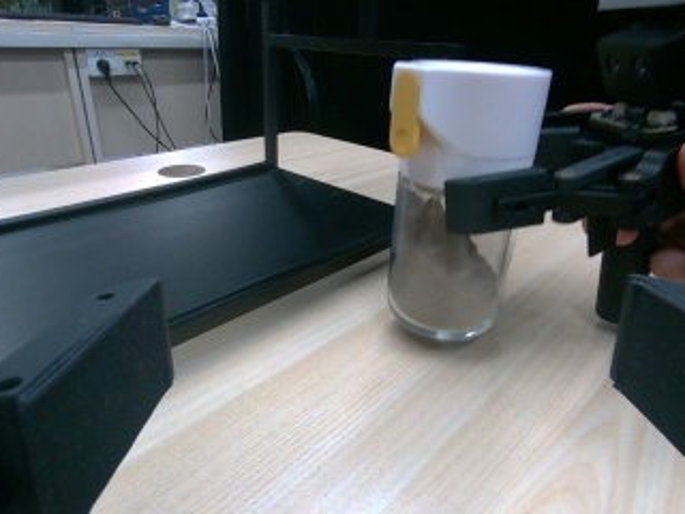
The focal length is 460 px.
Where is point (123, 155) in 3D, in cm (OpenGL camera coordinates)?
(-66.7, 31.0, -141.5)

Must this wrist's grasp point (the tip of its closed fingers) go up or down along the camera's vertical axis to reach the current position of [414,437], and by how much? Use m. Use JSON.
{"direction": "down", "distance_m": 0.066}

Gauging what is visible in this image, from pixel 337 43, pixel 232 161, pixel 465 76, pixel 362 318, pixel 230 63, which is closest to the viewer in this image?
pixel 465 76

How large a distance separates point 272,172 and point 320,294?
0.699ft

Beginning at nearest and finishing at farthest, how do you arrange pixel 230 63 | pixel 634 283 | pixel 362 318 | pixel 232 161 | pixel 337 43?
1. pixel 634 283
2. pixel 362 318
3. pixel 337 43
4. pixel 232 161
5. pixel 230 63

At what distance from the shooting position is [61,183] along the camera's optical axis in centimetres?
43.8

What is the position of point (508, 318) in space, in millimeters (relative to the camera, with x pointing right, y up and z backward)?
(97, -36, -269)

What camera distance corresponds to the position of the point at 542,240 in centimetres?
37.4

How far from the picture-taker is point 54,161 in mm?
1346

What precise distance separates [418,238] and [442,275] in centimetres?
2.0

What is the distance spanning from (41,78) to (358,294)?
1365 millimetres

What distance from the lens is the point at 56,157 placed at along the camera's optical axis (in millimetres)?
1347

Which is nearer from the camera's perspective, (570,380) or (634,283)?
(634,283)

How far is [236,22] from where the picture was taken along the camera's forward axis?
1.192m

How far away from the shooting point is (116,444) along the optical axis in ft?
0.240

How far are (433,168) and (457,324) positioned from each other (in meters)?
0.082

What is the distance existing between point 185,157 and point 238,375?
399mm

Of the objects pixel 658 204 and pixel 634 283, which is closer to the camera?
pixel 634 283

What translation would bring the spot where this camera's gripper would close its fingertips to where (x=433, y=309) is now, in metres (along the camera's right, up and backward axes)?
(0.031, -0.019, -0.110)

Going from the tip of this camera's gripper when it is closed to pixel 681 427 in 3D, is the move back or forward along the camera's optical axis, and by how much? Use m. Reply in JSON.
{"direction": "back", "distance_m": 0.034}

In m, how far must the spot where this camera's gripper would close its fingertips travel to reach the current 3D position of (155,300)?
0.054

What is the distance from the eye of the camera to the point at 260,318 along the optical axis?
25.6 cm

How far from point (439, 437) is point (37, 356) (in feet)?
0.517

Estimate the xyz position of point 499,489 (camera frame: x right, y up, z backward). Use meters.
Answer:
(0.057, -0.084, -0.165)

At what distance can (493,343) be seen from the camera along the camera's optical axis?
0.803 feet

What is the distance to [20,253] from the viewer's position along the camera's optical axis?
0.968 ft

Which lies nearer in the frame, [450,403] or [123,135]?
[450,403]
